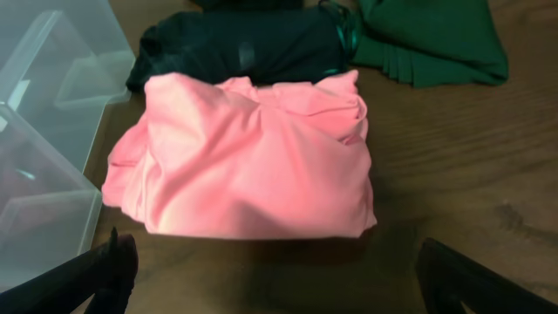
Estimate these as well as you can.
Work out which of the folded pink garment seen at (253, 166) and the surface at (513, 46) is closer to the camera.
folded pink garment seen at (253, 166)
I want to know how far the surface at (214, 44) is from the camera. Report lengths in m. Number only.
0.246
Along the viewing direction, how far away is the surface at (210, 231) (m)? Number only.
0.141
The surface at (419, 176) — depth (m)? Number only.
0.206
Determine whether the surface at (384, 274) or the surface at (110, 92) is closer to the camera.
surface at (384, 274)
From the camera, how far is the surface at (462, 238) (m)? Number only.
0.179
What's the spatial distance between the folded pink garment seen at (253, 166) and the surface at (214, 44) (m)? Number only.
0.152
